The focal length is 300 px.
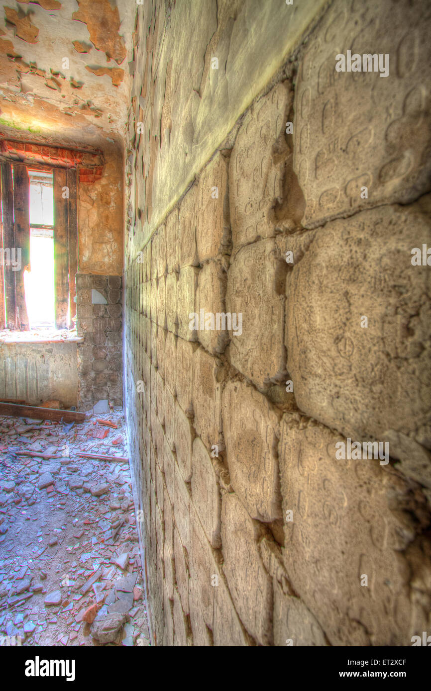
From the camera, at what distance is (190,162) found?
1.03 m

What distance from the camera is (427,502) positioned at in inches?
11.1

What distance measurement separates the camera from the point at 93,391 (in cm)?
614

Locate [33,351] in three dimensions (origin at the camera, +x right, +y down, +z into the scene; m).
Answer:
(-3.48, 0.11, 5.73)

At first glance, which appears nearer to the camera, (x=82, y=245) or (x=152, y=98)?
(x=152, y=98)

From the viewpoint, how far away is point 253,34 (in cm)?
57

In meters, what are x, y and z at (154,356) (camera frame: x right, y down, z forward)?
(-0.40, 0.07, 1.93)

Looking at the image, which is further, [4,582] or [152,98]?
[4,582]

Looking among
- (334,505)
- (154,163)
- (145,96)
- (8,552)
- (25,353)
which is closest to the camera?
(334,505)

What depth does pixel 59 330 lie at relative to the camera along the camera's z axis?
22.0ft

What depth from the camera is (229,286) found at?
692 millimetres

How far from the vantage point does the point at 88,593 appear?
2.64m

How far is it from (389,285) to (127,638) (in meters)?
3.16

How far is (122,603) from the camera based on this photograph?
2529mm

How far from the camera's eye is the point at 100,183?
6.14 metres

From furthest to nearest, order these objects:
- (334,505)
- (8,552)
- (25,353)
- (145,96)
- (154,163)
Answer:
(25,353)
(8,552)
(145,96)
(154,163)
(334,505)

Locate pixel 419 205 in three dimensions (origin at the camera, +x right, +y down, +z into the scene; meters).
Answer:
(0.19, -0.13, 0.28)

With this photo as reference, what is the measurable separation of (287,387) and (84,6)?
4.86 m

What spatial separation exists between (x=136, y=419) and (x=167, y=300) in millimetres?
2369

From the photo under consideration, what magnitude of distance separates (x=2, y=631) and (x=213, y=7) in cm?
383

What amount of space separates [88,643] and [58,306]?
5940mm

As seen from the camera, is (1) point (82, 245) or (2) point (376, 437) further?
(1) point (82, 245)

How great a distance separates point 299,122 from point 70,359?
6.39m
